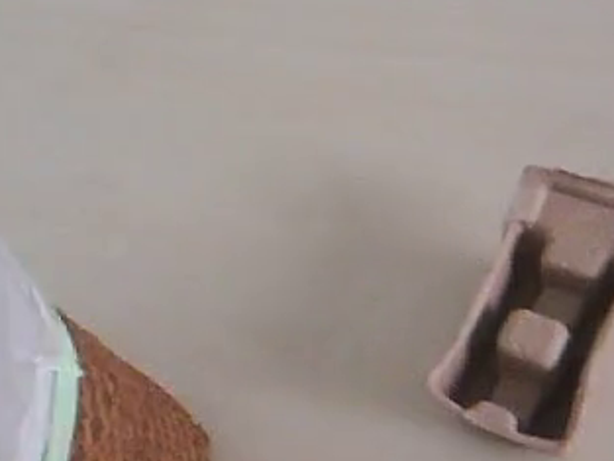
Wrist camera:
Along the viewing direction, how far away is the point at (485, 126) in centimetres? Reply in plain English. Maybe 50.5 cm.
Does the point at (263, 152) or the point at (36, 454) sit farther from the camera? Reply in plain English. The point at (263, 152) sits farther back.
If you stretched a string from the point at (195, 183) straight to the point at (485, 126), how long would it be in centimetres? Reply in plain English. About 16.3 cm.
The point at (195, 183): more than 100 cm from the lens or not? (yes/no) No.
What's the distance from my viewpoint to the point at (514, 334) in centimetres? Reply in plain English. The point at (514, 334) sits about 39.8 cm away.
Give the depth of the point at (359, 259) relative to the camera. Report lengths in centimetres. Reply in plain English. Roughly 49.0 cm.
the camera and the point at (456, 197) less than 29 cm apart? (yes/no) No.
